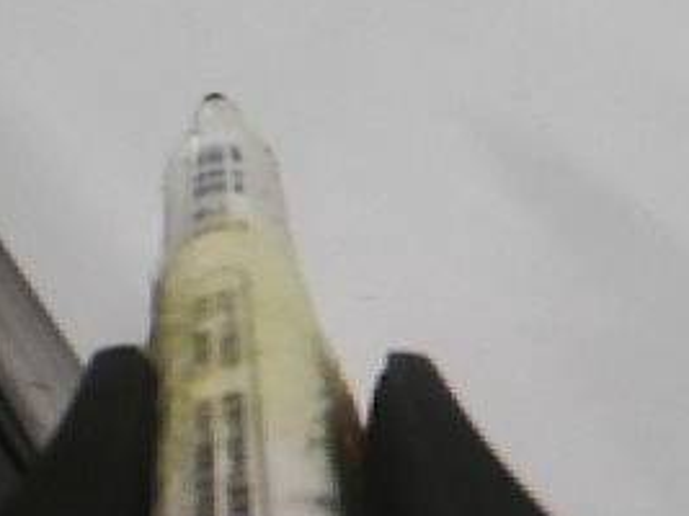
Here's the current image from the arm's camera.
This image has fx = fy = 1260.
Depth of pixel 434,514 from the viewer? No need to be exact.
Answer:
0.09 meters.
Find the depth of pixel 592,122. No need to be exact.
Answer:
0.26 meters.
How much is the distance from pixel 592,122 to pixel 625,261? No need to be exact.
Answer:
0.03 meters.
